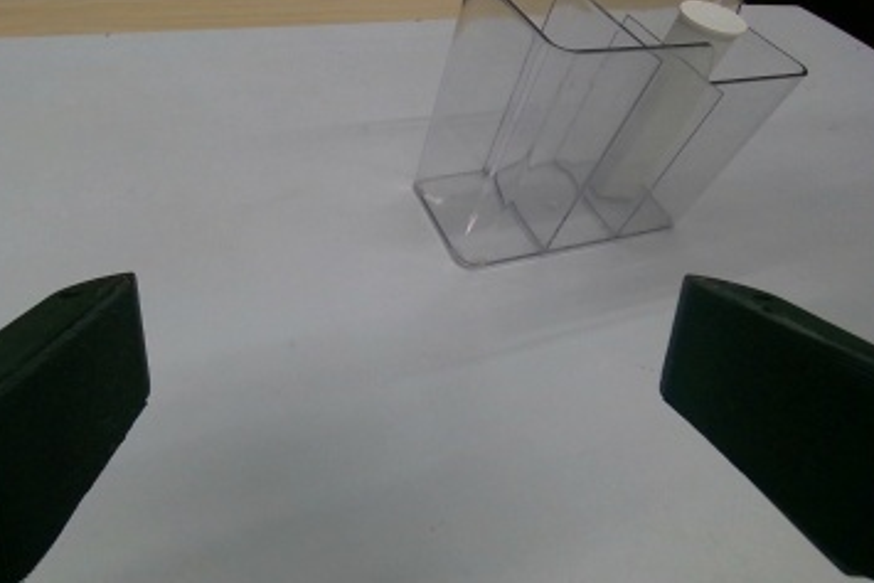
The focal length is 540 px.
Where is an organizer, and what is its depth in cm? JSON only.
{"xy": [592, 126], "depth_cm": 18.6}
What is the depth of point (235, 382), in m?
0.188
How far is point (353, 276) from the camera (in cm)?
22.4
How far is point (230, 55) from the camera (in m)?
0.313
